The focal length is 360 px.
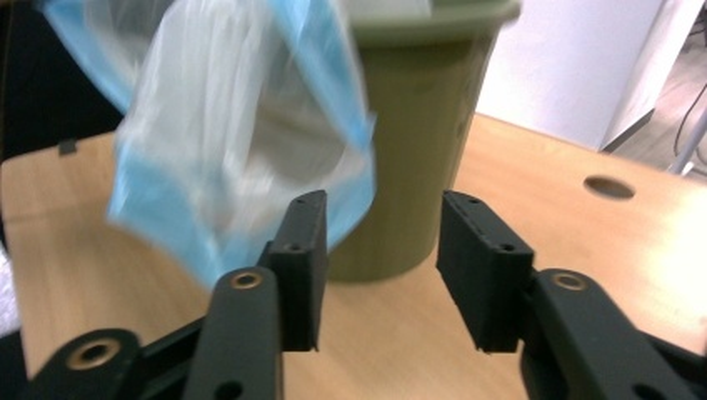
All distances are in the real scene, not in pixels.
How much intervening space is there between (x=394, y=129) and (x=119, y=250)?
0.278 metres

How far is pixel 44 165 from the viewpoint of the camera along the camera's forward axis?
1.508 ft

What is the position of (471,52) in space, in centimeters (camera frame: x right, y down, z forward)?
(6.4, -8.0, 19.7)

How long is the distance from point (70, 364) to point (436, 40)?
0.589 feet

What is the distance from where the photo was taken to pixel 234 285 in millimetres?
67

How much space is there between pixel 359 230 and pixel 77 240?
0.278 metres

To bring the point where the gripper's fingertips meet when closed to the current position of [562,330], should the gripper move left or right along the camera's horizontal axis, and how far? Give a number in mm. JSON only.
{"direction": "right", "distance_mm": 24}

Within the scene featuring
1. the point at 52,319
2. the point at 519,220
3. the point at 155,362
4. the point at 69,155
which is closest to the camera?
the point at 155,362

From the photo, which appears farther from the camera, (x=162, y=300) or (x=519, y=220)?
(x=519, y=220)

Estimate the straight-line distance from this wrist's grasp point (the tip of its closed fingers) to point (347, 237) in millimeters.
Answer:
151

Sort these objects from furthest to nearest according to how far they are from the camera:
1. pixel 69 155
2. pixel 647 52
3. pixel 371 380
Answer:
pixel 647 52 → pixel 69 155 → pixel 371 380

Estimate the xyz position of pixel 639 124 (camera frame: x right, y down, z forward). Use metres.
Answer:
(1.521, -0.399, 1.906)

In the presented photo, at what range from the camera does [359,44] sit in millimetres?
168

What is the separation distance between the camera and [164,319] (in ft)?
0.871

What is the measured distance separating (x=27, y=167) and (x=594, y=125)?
6.233 ft

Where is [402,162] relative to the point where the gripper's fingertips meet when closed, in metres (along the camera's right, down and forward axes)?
(0.022, -0.030, 0.115)

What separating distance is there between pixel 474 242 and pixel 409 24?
124 mm

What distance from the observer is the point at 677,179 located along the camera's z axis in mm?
420

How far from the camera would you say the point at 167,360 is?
0.062 m

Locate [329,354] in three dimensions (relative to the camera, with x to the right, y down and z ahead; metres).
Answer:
(-0.016, 0.104, 0.242)

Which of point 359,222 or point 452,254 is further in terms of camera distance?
point 359,222

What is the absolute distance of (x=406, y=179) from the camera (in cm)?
23.7

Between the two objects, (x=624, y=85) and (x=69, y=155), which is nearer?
(x=69, y=155)

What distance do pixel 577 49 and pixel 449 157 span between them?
1659 millimetres

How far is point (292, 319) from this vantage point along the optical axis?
0.075m

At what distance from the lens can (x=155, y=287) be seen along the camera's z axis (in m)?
0.292

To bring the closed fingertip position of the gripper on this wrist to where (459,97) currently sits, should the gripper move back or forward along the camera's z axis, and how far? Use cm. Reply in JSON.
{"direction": "forward", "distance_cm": 10.5}
